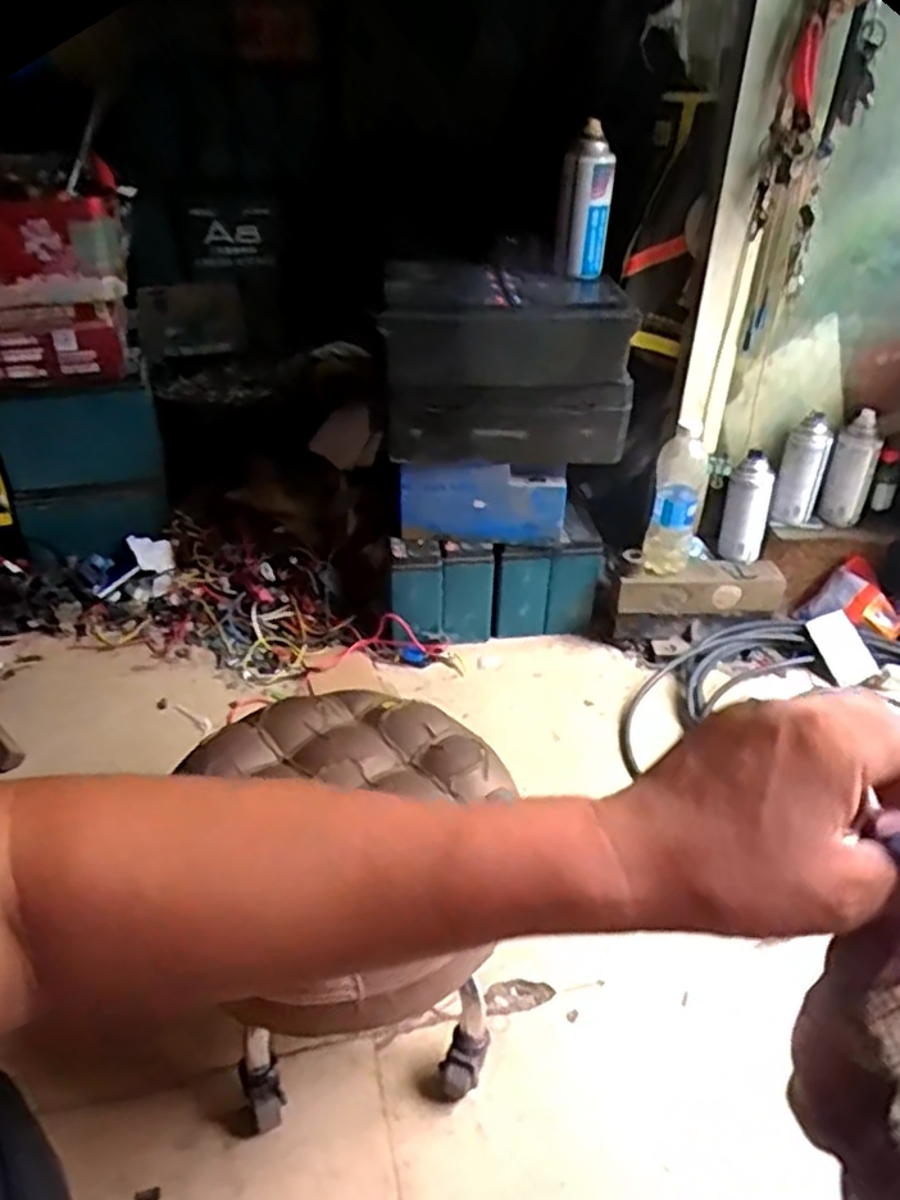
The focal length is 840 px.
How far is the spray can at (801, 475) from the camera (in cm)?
121.7
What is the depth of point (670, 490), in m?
1.162
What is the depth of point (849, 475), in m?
1.210
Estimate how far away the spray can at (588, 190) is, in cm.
111.0
